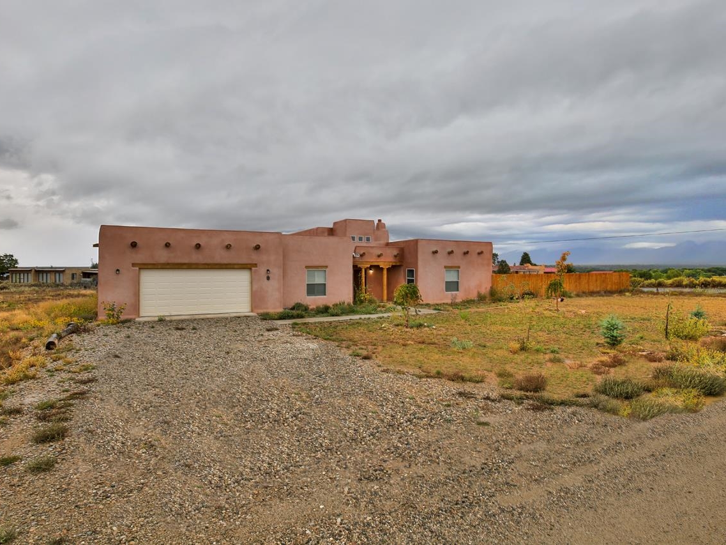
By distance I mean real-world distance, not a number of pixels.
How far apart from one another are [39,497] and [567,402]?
7.44 metres

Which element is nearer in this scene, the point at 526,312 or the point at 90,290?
the point at 526,312

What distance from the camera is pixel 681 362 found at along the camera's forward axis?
365 inches

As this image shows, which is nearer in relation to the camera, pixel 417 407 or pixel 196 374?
pixel 417 407

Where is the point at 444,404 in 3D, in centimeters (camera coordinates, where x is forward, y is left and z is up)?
(695, -140, -227)

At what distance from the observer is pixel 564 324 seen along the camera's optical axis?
1622cm

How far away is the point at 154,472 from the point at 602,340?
13.0 metres

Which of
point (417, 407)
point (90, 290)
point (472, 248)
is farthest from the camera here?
point (90, 290)

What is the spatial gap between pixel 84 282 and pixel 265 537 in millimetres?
51906

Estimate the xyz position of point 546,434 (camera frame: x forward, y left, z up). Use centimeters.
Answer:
(582, -266, -234)

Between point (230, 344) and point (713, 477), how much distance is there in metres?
10.7

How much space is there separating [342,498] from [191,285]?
14880 mm

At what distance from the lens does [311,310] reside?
19116 mm

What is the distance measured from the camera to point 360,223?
93.8 ft

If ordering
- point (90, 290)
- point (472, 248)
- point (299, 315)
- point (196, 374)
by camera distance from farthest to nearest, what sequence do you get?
1. point (90, 290)
2. point (472, 248)
3. point (299, 315)
4. point (196, 374)

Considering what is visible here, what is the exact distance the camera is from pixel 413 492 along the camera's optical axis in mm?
4339

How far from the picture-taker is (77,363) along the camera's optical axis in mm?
9341

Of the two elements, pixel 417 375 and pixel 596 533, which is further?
pixel 417 375

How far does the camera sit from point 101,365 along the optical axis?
30.4 feet

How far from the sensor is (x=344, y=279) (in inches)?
810

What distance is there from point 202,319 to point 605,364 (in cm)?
1413

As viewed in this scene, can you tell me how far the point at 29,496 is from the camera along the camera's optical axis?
4.10m

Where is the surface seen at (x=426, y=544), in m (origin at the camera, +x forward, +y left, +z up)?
(3.53, -0.56, -2.38)
